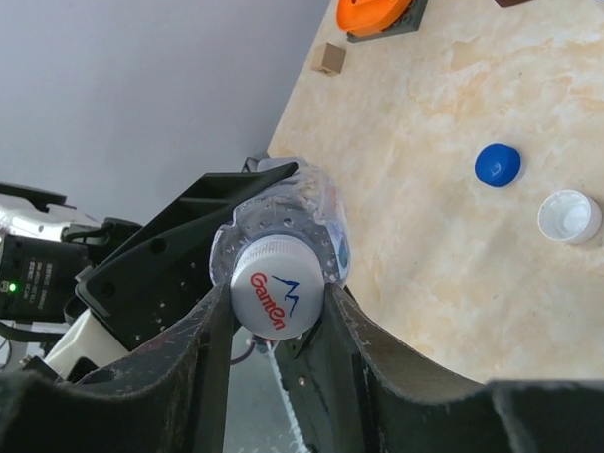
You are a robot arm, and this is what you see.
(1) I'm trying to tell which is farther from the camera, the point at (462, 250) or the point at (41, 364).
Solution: the point at (462, 250)
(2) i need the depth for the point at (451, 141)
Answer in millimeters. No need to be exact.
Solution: around 369 mm
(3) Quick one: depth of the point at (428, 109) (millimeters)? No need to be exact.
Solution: around 402 mm
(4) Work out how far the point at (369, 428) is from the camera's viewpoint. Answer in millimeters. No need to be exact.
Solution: around 71 mm
